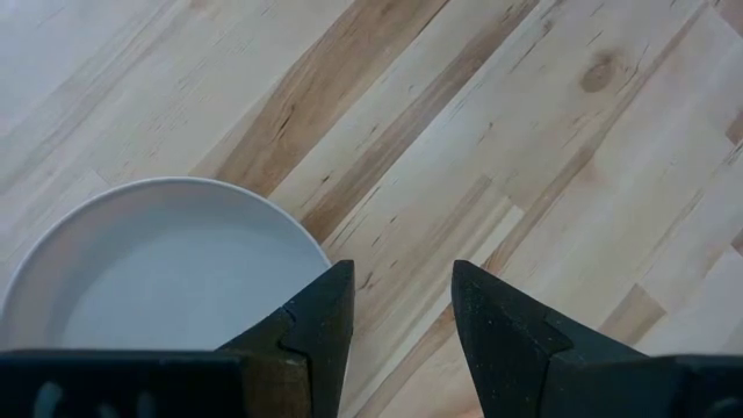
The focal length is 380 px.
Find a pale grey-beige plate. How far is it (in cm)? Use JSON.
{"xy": [177, 259], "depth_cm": 22.5}
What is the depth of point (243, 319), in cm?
23.0
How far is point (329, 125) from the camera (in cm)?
23.7
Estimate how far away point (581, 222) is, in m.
0.258
